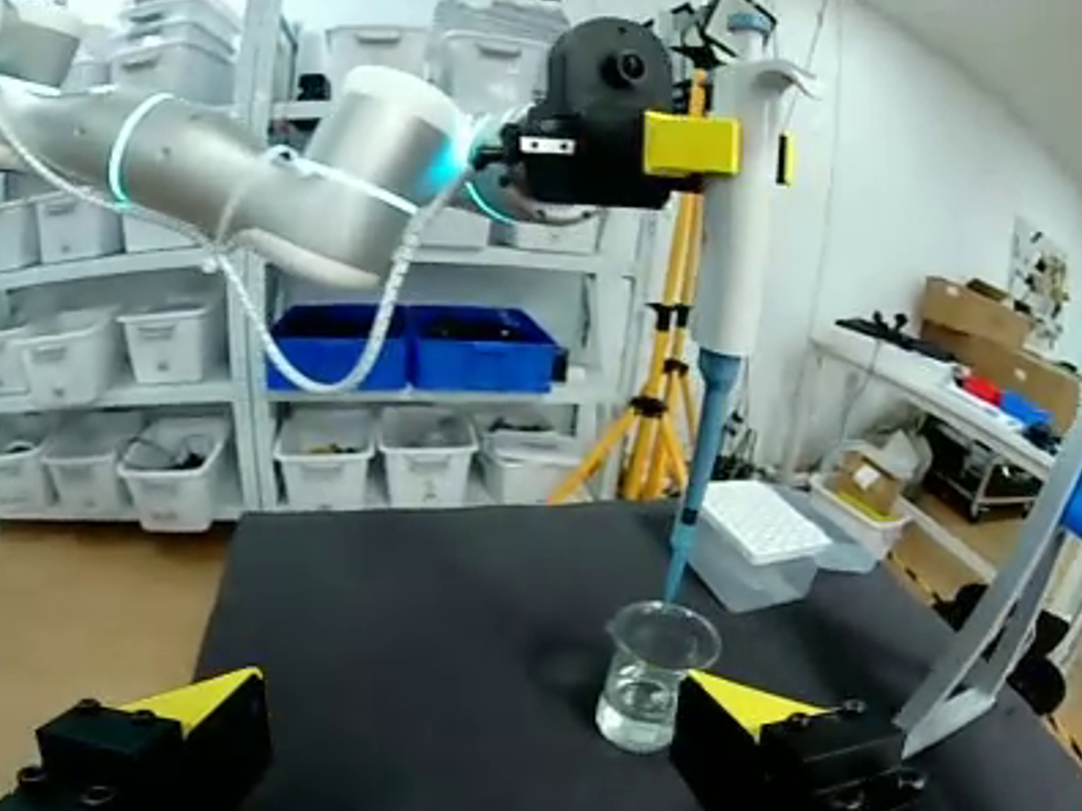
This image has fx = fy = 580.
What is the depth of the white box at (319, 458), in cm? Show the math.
Actual size ≈ 30.0 cm
Opposite edges: (274, 458), (372, 458)
Size in pixels = 372 − 274 = 98 px
Depth = focal length × actual size / size in pixels = 580 × 30.0 / 98 = 177.6 cm
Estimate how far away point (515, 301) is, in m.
2.172
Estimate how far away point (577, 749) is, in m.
0.337
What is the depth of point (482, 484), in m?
1.987
